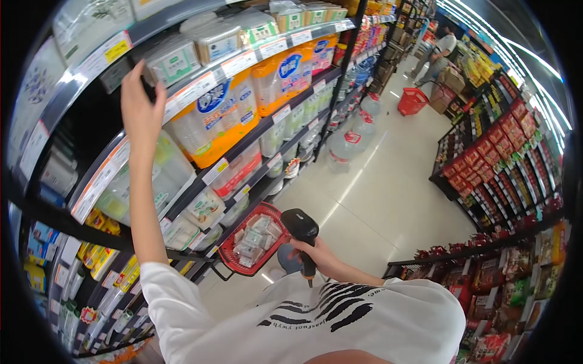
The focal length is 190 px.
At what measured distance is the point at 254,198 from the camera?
1129mm

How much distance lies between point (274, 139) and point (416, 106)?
2.411 metres

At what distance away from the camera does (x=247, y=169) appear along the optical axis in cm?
78.3

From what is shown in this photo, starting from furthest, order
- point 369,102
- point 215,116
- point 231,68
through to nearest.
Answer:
point 369,102
point 215,116
point 231,68

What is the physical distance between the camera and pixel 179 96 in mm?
290

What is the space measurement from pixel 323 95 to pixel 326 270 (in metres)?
0.906

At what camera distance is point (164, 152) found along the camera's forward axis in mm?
382

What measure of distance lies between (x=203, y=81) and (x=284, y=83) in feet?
1.120

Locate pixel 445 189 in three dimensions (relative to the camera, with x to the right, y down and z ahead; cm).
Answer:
(181.6, 14.9, 166.5)

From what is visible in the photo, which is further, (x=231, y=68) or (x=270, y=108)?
(x=270, y=108)

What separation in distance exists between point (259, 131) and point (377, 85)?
1.800m

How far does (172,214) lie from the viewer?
482 mm

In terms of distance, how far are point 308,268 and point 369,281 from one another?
0.148 meters

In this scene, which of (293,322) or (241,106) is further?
(241,106)

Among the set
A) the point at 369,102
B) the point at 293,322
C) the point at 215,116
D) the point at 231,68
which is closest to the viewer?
the point at 293,322

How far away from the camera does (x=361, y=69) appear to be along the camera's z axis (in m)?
1.272

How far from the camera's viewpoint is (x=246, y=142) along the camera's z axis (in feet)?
2.032

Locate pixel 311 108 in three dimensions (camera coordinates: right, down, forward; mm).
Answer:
(101, -371, 971)

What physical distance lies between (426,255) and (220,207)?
52.59 inches

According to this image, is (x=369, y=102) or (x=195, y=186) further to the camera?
(x=369, y=102)

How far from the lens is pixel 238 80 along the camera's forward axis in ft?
1.365

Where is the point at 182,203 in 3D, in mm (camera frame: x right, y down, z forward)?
(-346, 84, 508)

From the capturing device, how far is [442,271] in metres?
0.823
